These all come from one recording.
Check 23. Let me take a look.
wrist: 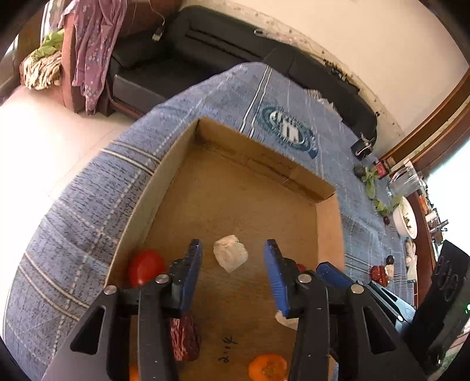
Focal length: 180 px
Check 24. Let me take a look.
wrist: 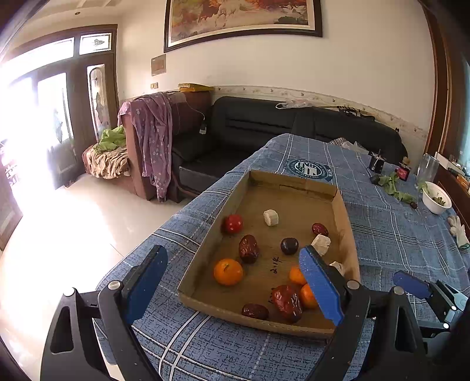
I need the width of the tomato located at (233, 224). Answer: About 1.1 inches.
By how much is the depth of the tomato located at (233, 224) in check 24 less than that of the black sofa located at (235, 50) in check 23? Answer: 25.9 inches.
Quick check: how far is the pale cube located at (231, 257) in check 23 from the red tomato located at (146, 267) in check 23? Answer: About 2.4 inches.
